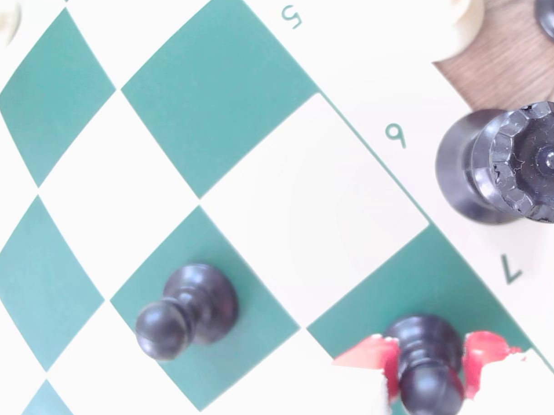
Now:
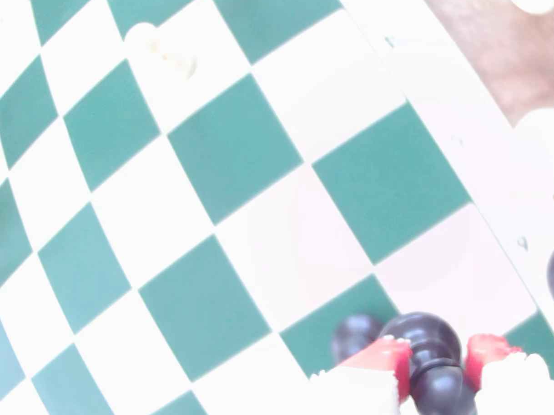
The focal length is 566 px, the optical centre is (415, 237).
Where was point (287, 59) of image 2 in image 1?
out of view
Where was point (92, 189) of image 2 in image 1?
out of view
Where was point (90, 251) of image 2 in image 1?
out of view
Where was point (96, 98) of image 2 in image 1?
out of view
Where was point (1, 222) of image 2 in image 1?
out of view
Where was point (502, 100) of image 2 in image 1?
out of view
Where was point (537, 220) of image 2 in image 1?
[419, 98]
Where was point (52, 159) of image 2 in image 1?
out of view
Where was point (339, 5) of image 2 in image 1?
out of view
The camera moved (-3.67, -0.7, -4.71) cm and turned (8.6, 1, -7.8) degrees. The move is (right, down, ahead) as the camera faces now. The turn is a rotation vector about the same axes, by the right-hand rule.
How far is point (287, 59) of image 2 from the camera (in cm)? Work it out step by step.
Match in image 1: out of view, so can't triangulate
Depth: about 17.2 cm
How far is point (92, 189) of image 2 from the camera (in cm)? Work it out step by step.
Match in image 1: out of view, so can't triangulate
Depth: about 16.9 cm
